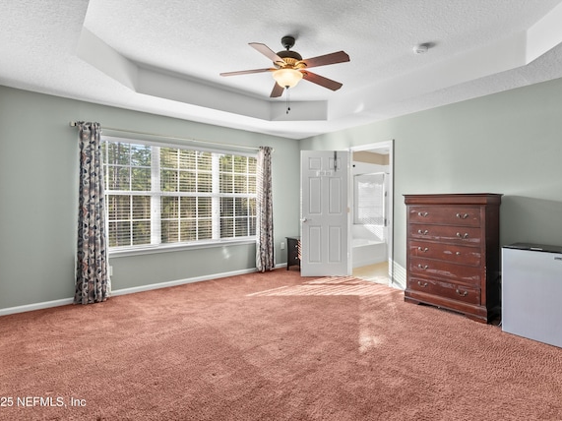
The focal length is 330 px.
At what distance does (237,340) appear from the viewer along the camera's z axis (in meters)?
2.88

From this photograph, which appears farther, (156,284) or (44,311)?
(156,284)

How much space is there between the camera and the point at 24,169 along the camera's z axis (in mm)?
3755

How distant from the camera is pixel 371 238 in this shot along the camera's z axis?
22.5ft

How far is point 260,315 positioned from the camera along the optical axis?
3526mm

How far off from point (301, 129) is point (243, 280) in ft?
8.67

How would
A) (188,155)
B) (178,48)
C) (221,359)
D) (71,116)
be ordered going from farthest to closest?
(188,155) → (71,116) → (178,48) → (221,359)

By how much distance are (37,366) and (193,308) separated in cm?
153

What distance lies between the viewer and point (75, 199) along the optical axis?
405 cm

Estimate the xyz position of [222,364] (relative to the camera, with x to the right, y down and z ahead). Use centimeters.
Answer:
(-43, 116, 247)

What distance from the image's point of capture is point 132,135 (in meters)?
4.46

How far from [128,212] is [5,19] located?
8.46 ft

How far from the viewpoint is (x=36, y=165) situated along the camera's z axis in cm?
382

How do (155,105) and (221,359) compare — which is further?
(155,105)

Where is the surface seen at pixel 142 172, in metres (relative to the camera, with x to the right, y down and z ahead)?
(-1.92, -0.53, 4.61)

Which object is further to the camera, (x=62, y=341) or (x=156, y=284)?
(x=156, y=284)

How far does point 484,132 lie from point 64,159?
16.2ft

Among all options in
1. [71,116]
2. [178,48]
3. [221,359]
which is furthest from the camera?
[71,116]

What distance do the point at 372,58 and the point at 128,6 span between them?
90.7 inches

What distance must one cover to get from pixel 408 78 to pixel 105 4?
3076 mm

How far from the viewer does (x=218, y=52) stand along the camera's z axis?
131 inches

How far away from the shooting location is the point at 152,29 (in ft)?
9.42

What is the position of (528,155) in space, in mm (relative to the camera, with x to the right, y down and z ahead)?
(2602, -575, 3347)
